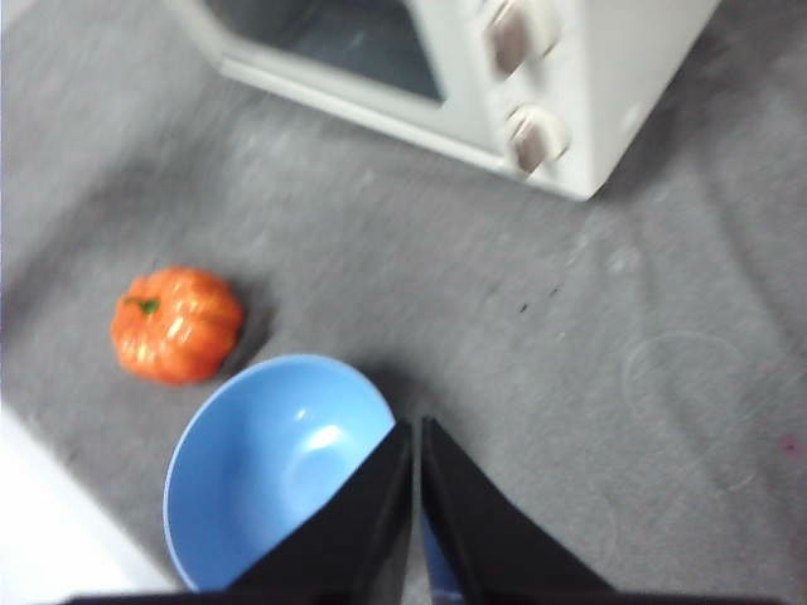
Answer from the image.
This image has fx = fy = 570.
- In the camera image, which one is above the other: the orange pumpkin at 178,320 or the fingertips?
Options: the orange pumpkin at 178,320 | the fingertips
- the orange pumpkin at 178,320
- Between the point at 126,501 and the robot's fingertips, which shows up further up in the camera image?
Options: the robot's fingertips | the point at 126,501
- the robot's fingertips
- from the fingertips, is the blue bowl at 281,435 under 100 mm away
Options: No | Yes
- No
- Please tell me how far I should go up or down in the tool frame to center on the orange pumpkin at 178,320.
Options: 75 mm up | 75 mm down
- 75 mm down
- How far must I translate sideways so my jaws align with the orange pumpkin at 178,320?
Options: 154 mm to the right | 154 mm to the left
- 154 mm to the left
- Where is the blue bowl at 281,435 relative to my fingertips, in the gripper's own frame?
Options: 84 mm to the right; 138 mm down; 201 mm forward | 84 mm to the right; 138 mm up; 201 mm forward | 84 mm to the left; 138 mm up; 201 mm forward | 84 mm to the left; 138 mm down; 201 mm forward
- 84 mm to the left; 138 mm down; 201 mm forward
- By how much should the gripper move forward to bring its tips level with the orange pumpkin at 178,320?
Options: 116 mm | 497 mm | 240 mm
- 240 mm
